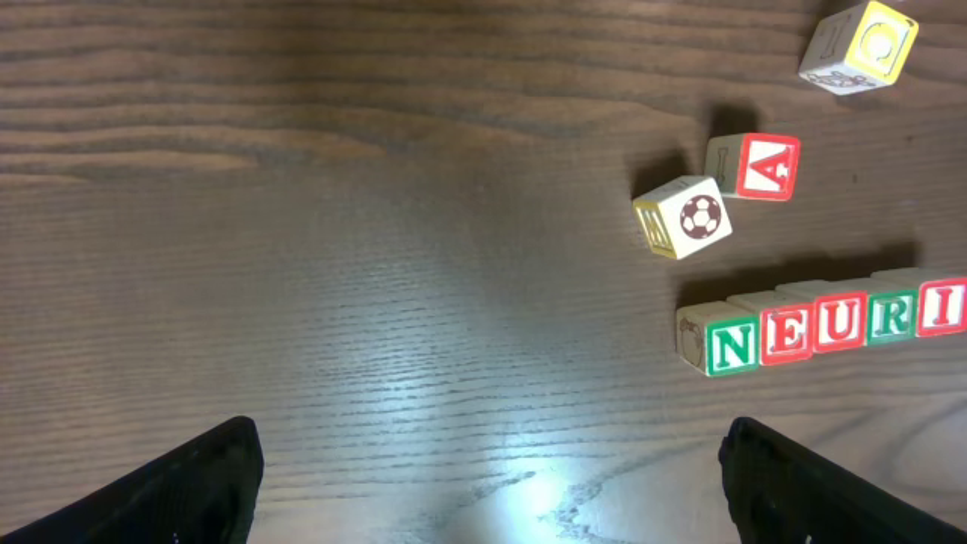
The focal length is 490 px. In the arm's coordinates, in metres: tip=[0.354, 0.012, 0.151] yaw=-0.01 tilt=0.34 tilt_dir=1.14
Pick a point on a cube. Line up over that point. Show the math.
Cube: pixel (861, 44)
Where the gripper would land: (440, 293)
Error right in the image ≈ 0.196 m
Error up in the image ≈ 0.122 m
Image right, in the arm's axes = (cos(yaw), sin(yaw)) = (cos(-0.01), sin(-0.01)) = (1.000, -0.010)
Image up, in the arm's axes = (-sin(yaw), cos(yaw)) = (0.010, 1.000)
Move = error right × image right + error up × image up = 0.196 × (1.000, -0.010) + 0.122 × (0.010, 1.000) = (0.197, 0.120) m
Goal = tip + move = (0.354, 0.012) + (0.197, 0.120) = (0.551, 0.132) m
Distance to move = √(0.197² + 0.120²) = 0.231 m
Lined up to begin with (within 0.02 m)? 0.231 ≥ 0.02, so no
